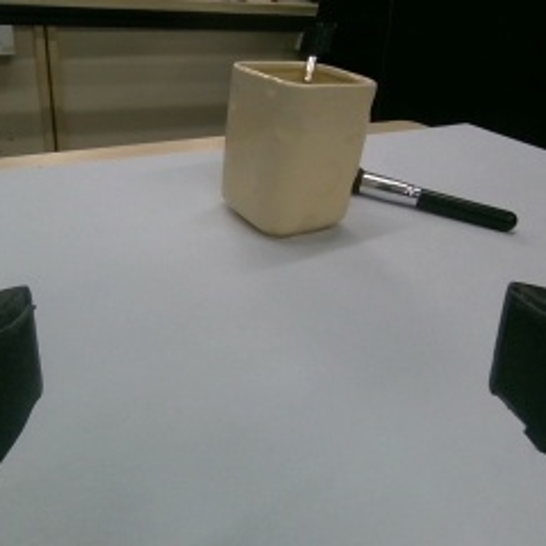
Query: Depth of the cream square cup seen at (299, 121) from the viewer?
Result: ~0.31 m
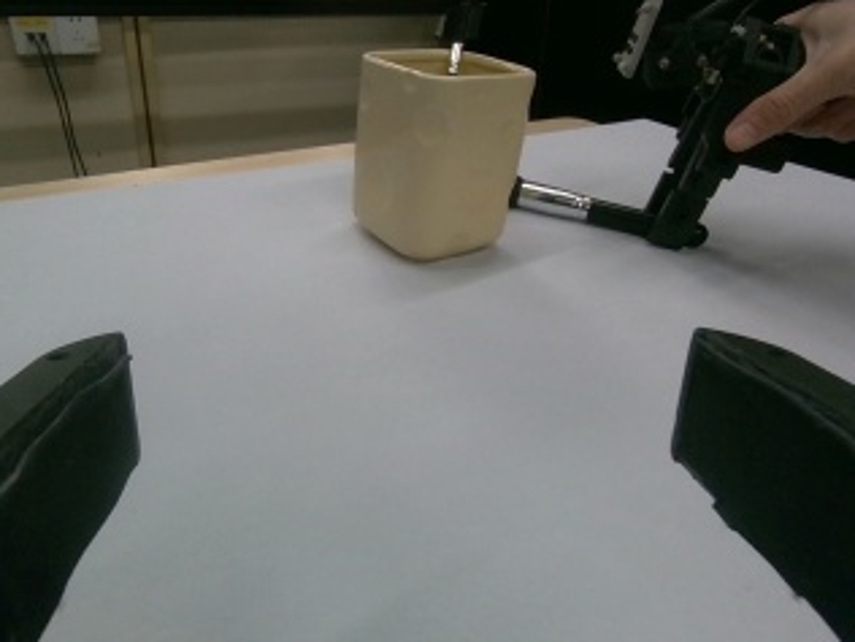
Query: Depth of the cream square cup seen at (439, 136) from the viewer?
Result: ~0.31 m
